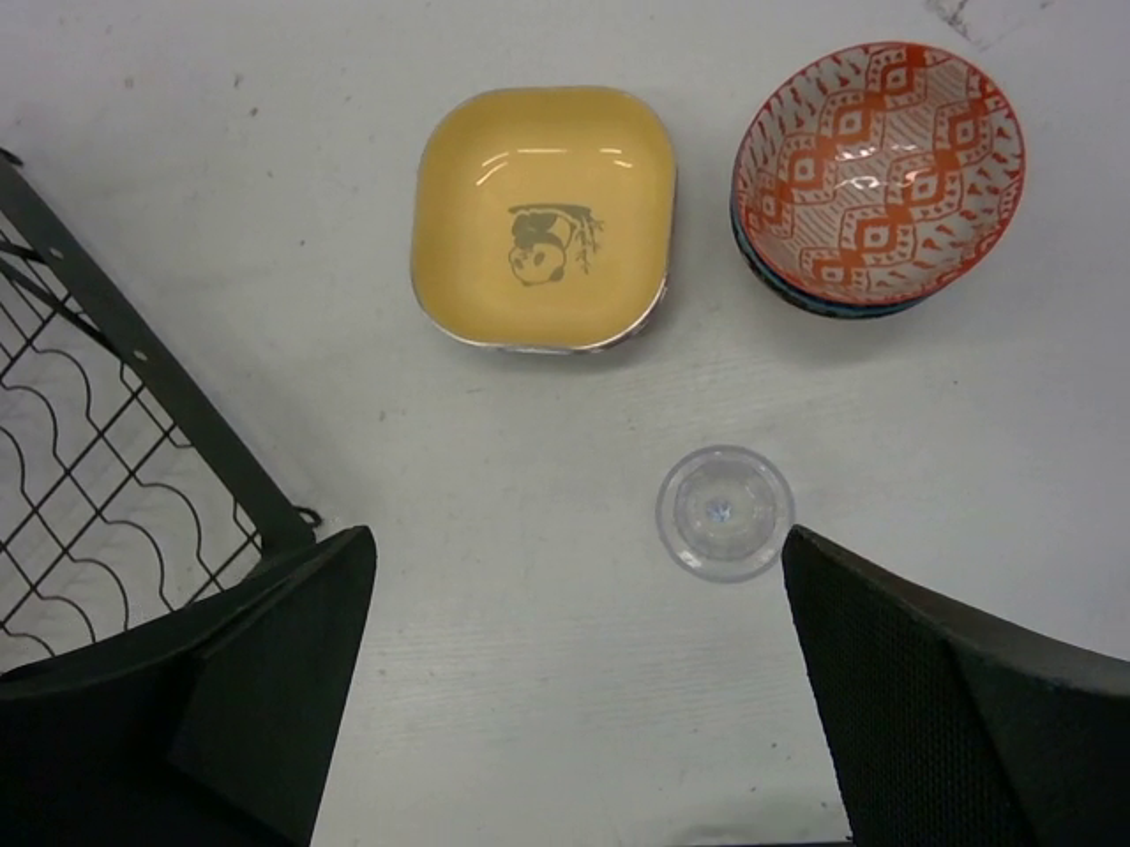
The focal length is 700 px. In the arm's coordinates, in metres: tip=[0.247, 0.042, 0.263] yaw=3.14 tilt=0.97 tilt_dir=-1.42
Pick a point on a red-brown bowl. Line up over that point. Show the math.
Red-brown bowl: pixel (878, 163)
Where the gripper would land: (674, 497)
Offset right in the picture ≈ 0.105 m
Offset up in the picture ≈ 0.164 m
Picture right, in the arm's axes = (cos(yaw), sin(yaw)) = (cos(3.14), sin(3.14)) = (-1.000, 0.002)
Picture up, in the arm's axes = (-sin(yaw), cos(yaw)) = (-0.002, -1.000)
Move = offset right × picture right + offset up × picture up = 0.105 × (-1.000, 0.002) + 0.164 × (-0.002, -1.000) = (-0.105, -0.164) m
New position = tip + move = (0.247, 0.042) + (-0.105, -0.164) = (0.142, -0.122) m
Length of the move = √((-0.105)² + (-0.164)²) = 0.195 m
Lined up to begin with (within 0.02 m)? 0.195 ≥ 0.02, so no
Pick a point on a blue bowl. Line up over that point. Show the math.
Blue bowl: pixel (830, 307)
Where the gripper would land: (674, 497)
Offset right in the picture ≈ 0.078 m
Offset up in the picture ≈ 0.088 m
Picture right, in the arm's axes = (cos(yaw), sin(yaw)) = (cos(3.14), sin(3.14)) = (-1.000, 0.002)
Picture up, in the arm's axes = (-sin(yaw), cos(yaw)) = (-0.002, -1.000)
Move = offset right × picture right + offset up × picture up = 0.078 × (-1.000, 0.002) + 0.088 × (-0.002, -1.000) = (-0.078, -0.088) m
New position = tip + move = (0.247, 0.042) + (-0.078, -0.088) = (0.169, -0.046) m
Length of the move = √((-0.078)² + (-0.088)²) = 0.118 m
Lined up to begin with (within 0.02 m)? 0.118 ≥ 0.02, so no
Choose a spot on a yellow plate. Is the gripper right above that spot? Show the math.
Yellow plate: pixel (544, 216)
Where the gripper would land: (674, 497)
Offset right in the picture ≈ -0.072 m
Offset up in the picture ≈ 0.164 m
Picture right, in the arm's axes = (cos(yaw), sin(yaw)) = (cos(3.14), sin(3.14)) = (-1.000, 0.002)
Picture up, in the arm's axes = (-sin(yaw), cos(yaw)) = (-0.002, -1.000)
Move = offset right × picture right + offset up × picture up = -0.072 × (-1.000, 0.002) + 0.164 × (-0.002, -1.000) = (0.072, -0.164) m
New position = tip + move = (0.247, 0.042) + (0.072, -0.164) = (0.319, -0.122) m
Length of the move = √(0.072² + (-0.164)²) = 0.179 m
Lined up (within 0.02 m)? 0.179 ≥ 0.02, so no
